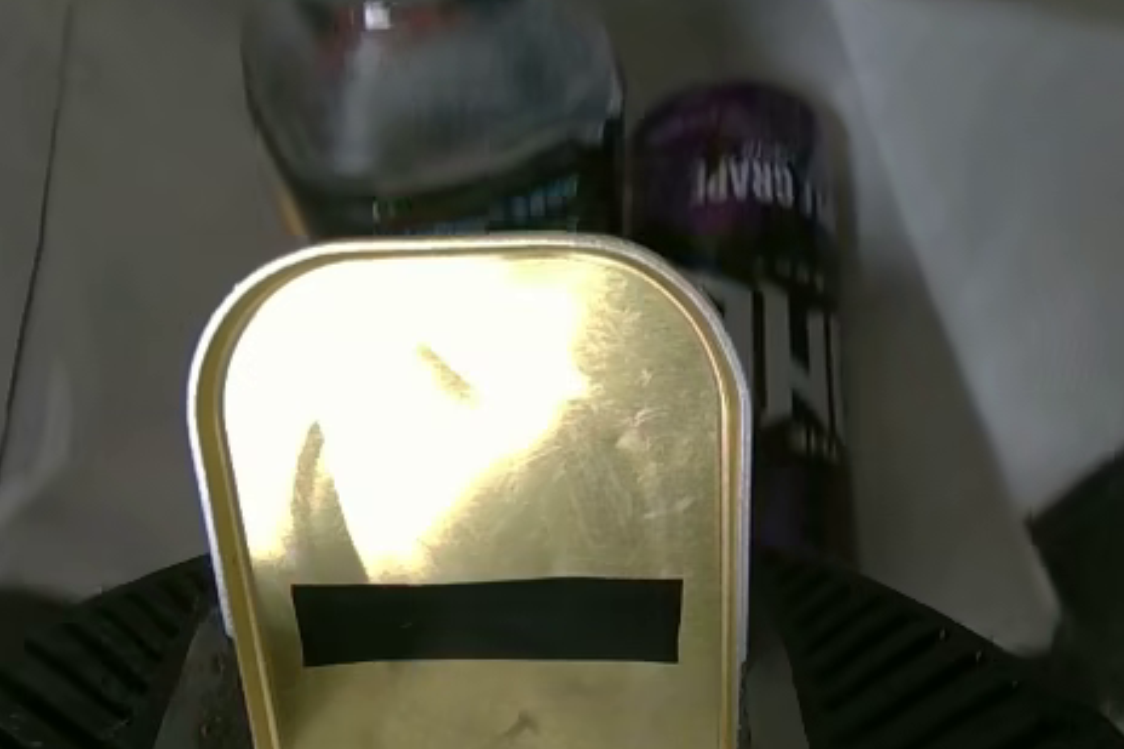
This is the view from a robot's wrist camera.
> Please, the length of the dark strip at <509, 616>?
approx. 3.9 cm
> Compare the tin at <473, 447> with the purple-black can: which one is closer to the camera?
the tin
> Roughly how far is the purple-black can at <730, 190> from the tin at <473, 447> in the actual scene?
approx. 15.6 cm
